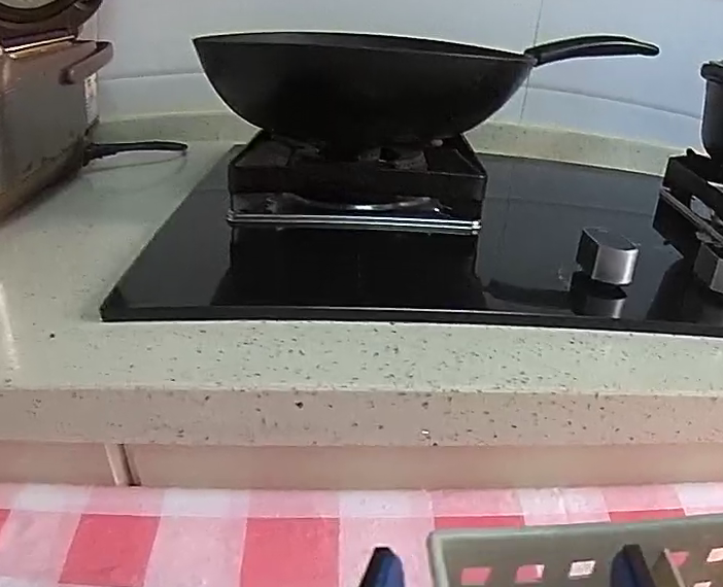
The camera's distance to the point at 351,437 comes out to 339 mm.
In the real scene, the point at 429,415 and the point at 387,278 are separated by 133 mm, point to point.
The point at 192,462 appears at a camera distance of 372 mm.
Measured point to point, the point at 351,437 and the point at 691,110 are 782 mm apart.
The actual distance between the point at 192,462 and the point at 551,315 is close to 247 mm.
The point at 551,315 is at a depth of 401 mm.
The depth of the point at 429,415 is 334 mm.
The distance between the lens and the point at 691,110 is 836 mm.
